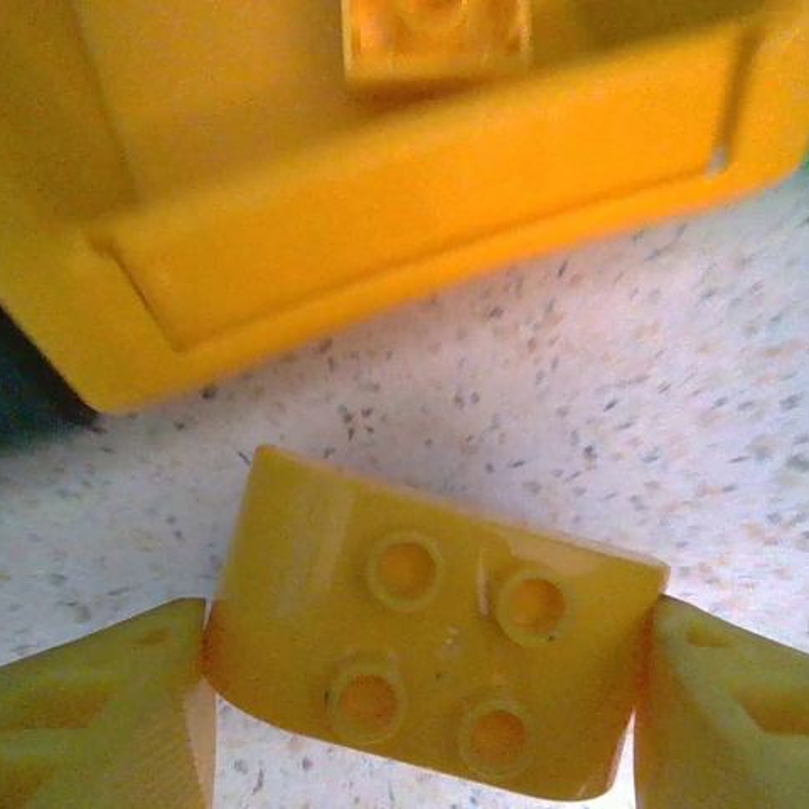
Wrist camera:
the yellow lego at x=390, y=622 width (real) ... 3.1 centimeters
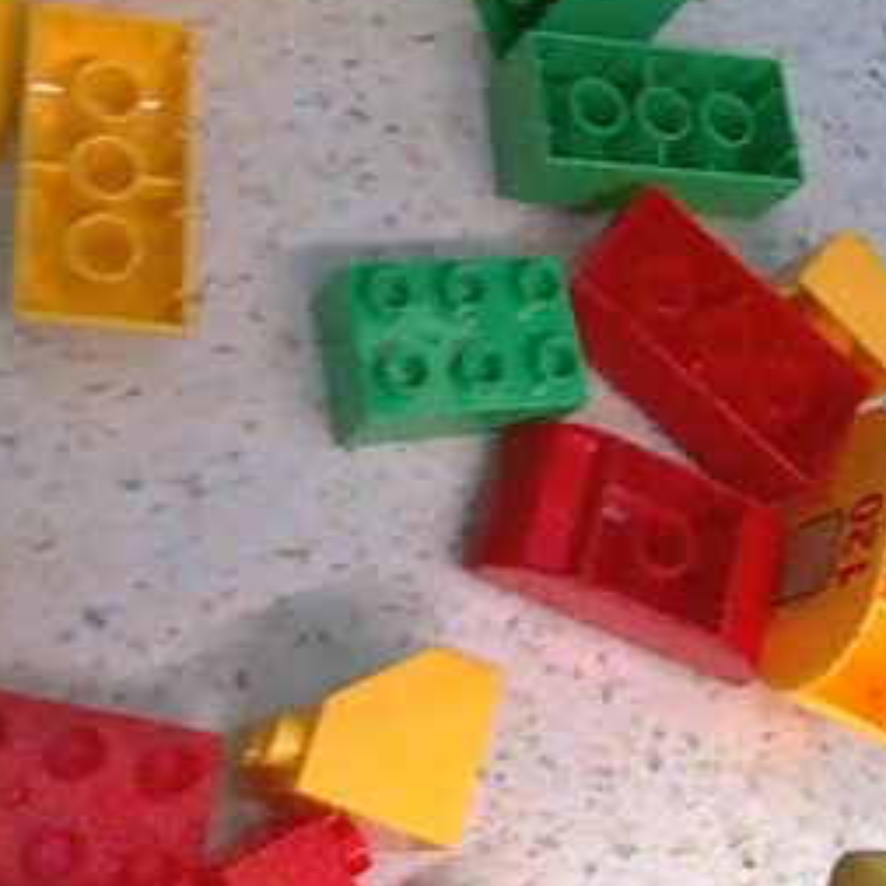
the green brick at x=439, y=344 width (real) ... 3.3 centimeters
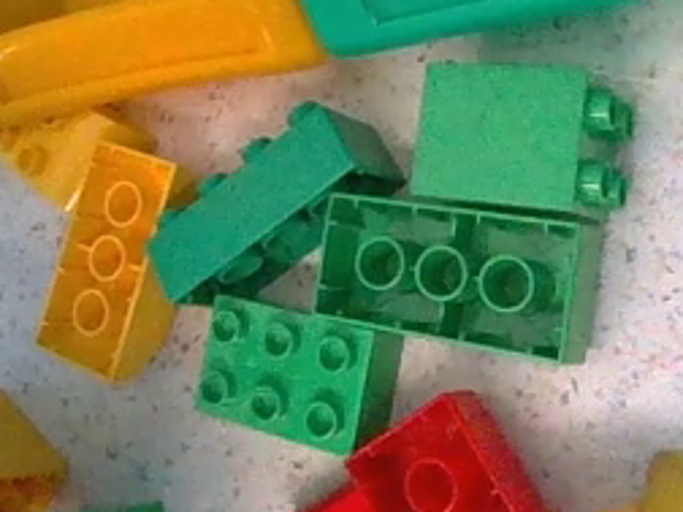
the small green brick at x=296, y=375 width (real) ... 3.1 centimeters
